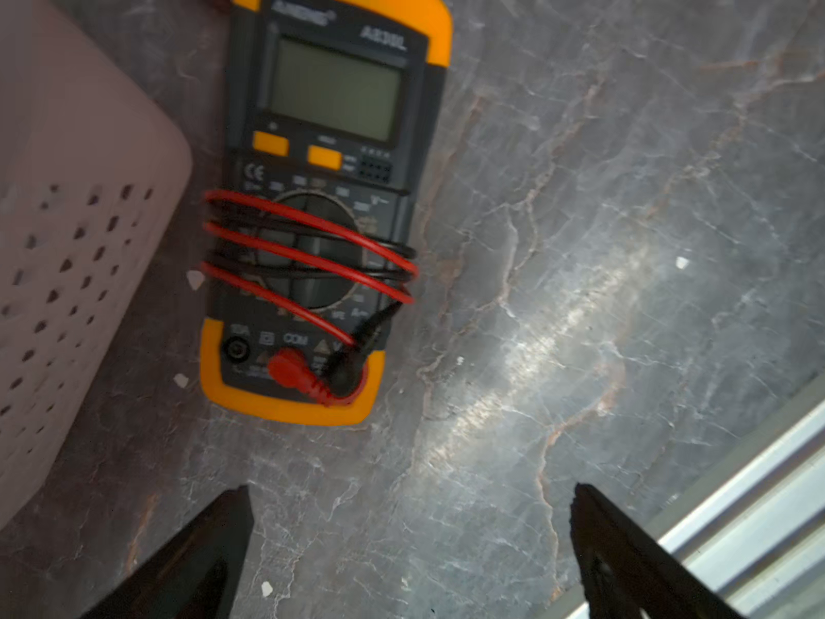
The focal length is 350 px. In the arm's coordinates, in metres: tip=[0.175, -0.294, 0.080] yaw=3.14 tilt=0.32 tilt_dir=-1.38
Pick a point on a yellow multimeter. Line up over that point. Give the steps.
Yellow multimeter: pixel (324, 213)
Going straight down, the gripper lands at: (418, 398)
Gap right in the picture: about -0.029 m
Gap up in the picture: about 0.075 m
Picture right, in the arm's axes = (cos(yaw), sin(yaw)) = (cos(3.14), sin(3.14)) = (-1.000, 0.002)
Picture up, in the arm's axes = (-sin(yaw), cos(yaw)) = (-0.002, -1.000)
Move = gap right * picture right + gap up * picture up = -0.029 * (-1.000, 0.002) + 0.075 * (-0.002, -1.000) = (0.029, -0.075) m
New position = tip + move = (0.175, -0.294) + (0.029, -0.075) = (0.204, -0.369) m
Distance to move = sqrt(0.029^2 + (-0.075)^2) = 0.080 m
Already lined up (within 0.02 m)? 0.080 >= 0.02, so no
